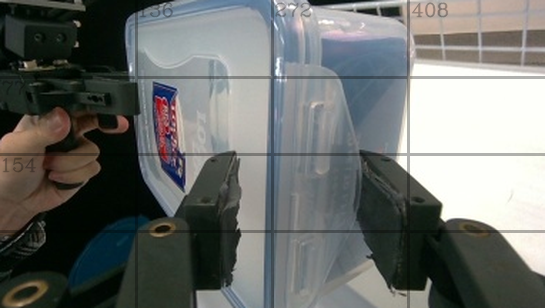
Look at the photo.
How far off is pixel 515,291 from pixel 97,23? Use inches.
48.4
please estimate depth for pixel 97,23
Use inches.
39.9
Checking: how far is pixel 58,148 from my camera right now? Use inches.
10.4
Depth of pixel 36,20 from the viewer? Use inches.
9.5
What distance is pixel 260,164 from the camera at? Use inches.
3.7
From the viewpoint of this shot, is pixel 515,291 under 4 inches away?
yes
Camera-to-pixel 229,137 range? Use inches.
4.6
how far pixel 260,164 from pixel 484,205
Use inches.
13.7
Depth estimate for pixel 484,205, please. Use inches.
13.4
